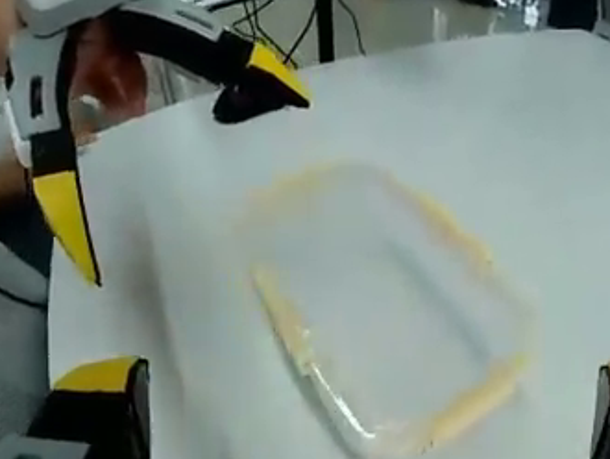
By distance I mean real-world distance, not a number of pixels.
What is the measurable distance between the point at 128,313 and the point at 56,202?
6.10 inches

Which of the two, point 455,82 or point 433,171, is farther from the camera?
point 455,82

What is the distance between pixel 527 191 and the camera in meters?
0.330

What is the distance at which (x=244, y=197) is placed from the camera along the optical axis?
366 mm

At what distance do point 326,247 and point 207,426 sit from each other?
0.165 m

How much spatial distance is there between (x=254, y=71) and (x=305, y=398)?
0.651ft

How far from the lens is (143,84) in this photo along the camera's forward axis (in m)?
0.220

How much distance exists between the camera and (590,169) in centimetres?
34.0

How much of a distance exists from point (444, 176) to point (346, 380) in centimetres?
22.3

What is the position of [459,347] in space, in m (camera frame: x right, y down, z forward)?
(0.098, 0.080, 0.234)

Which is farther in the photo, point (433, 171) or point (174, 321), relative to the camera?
point (433, 171)

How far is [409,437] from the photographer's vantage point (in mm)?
198

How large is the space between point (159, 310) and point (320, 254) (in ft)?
0.439

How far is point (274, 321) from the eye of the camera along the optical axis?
10.53 inches

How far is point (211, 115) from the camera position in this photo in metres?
0.494

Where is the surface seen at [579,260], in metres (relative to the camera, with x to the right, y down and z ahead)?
(0.222, 0.033, 0.263)

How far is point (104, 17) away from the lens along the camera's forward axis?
18.7 centimetres

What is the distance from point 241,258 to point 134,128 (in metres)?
0.310

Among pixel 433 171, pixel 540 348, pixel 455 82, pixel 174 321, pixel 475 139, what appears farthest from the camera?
pixel 455 82

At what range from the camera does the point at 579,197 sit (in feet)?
1.027

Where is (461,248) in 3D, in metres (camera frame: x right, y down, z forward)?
(0.123, 0.018, 0.292)

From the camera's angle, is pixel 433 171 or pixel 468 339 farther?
pixel 433 171

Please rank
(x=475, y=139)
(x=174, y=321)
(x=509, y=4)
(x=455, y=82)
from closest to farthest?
1. (x=174, y=321)
2. (x=475, y=139)
3. (x=455, y=82)
4. (x=509, y=4)
